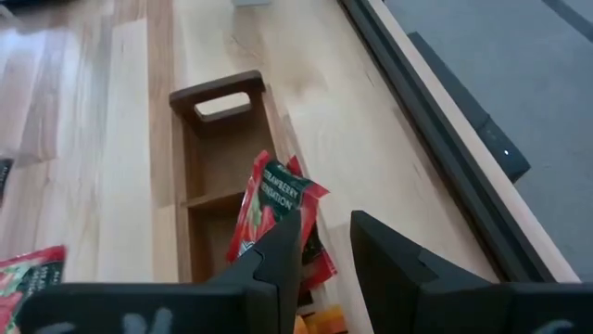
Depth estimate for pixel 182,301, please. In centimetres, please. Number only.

3.6

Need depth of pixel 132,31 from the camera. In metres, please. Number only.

0.364

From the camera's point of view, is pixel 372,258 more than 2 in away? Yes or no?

yes

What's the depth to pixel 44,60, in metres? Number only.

0.356

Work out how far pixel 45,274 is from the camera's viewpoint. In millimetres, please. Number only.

226

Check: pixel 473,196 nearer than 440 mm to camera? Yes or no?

yes

